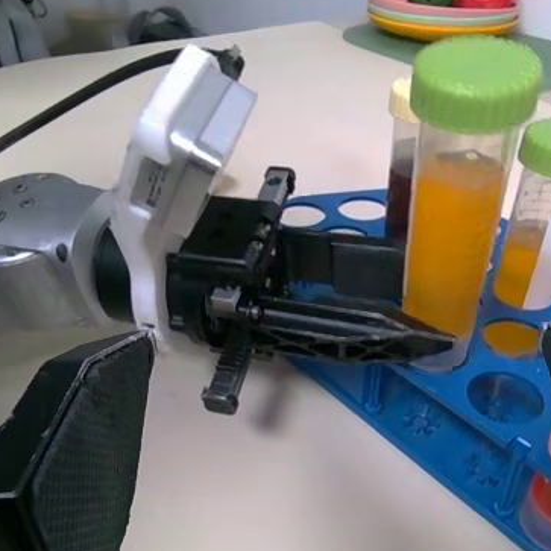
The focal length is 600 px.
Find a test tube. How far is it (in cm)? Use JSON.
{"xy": [477, 84], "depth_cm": 15.5}
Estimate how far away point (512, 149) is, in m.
0.176
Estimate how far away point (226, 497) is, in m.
0.237
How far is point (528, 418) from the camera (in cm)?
22.6
